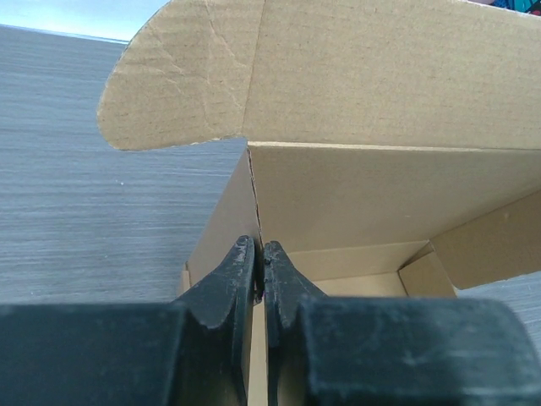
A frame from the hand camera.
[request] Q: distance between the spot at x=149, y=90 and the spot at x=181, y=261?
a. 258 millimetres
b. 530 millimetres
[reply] a. 258 millimetres
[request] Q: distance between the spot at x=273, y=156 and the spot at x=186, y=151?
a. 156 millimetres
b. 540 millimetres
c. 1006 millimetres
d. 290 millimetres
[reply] d. 290 millimetres
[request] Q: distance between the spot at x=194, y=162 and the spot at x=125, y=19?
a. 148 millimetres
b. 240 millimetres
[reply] b. 240 millimetres
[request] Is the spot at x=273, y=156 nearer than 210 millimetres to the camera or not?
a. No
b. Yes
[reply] b. Yes
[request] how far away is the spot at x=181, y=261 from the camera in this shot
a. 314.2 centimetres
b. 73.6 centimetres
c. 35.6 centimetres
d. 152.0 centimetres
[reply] c. 35.6 centimetres
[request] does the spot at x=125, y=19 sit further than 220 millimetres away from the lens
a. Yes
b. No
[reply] a. Yes
